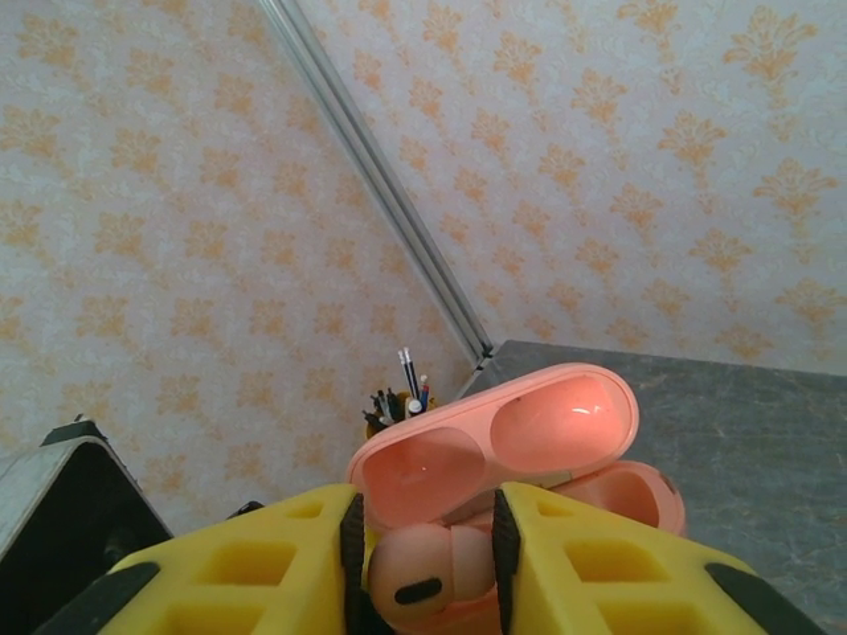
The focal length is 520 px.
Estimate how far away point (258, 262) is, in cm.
67.4
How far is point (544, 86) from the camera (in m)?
0.527
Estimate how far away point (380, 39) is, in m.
0.620
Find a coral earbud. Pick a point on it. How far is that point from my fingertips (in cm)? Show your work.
Where the fingertips would meet: at (430, 507), depth ≈ 9.3 cm
Coral earbud: at (425, 568), depth ≈ 9.1 cm
Ahead = object depth - fingertip depth = 9.1 - 9.3 = -0.2 cm
Right of the fingertips ≈ -0.1 cm
Down from the fingertips ≈ 1.0 cm
Straight-line distance = √(ahead² + right² + down²) = √((-0.2)² + (-0.1)² + 1.0²) = 1.0 cm
